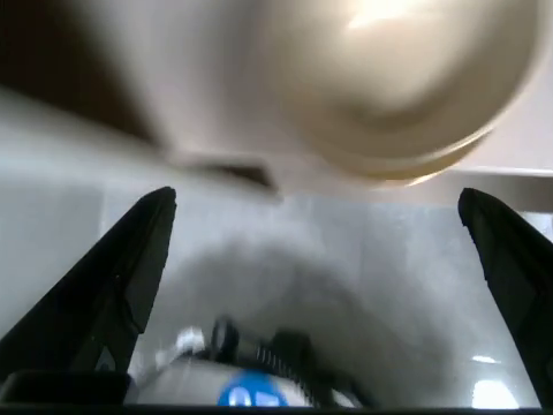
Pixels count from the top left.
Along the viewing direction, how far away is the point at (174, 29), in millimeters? Looking through the camera, the point at (174, 29) is about 329 millimeters away.
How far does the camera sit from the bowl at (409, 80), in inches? The bowl at (409, 80) lies at roughly 9.9 inches from the camera.
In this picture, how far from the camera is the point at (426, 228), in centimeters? From where the picture was taken, the point at (426, 228) is about 64.6 centimeters away.
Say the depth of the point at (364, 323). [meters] The range from the camera to the point at (364, 323) is 0.675 meters.
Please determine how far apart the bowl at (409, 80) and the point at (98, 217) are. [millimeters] The actual distance between the bowl at (409, 80) and the point at (98, 217) is close to 753 millimeters.
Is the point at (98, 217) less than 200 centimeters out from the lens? yep
